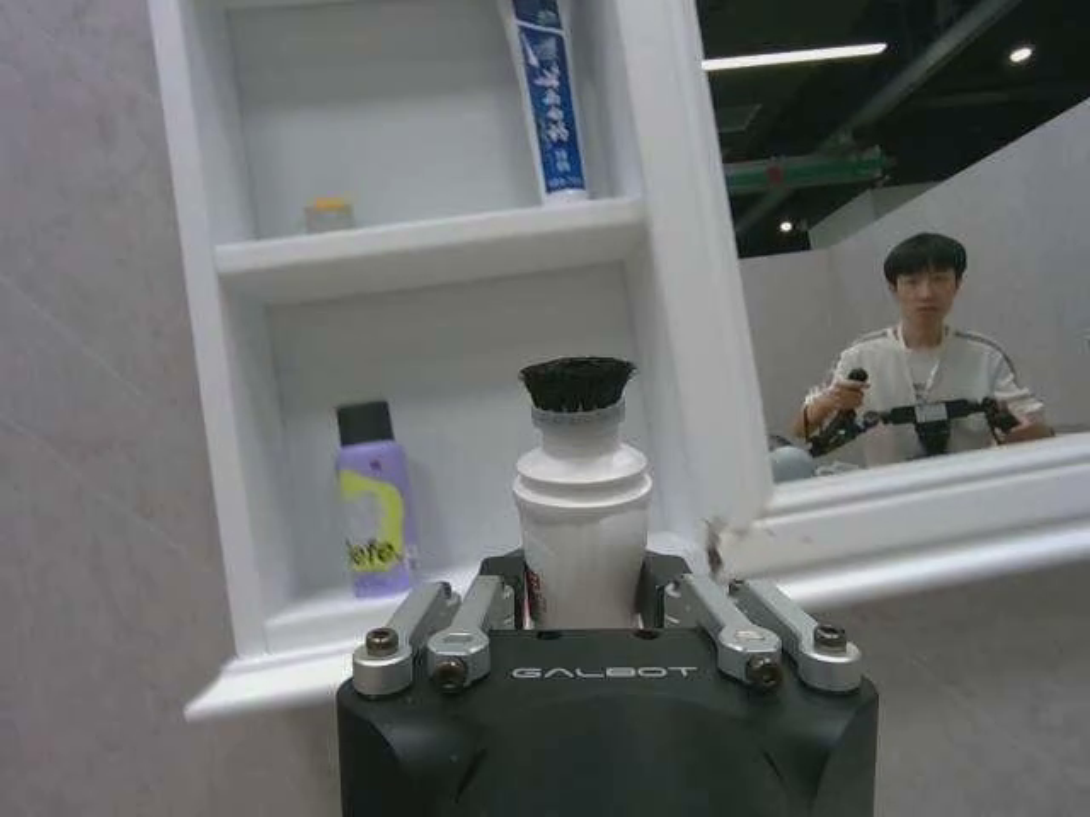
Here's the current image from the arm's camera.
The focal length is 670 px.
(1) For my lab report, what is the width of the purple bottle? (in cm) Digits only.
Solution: 4.1
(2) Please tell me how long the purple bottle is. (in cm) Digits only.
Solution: 11.7
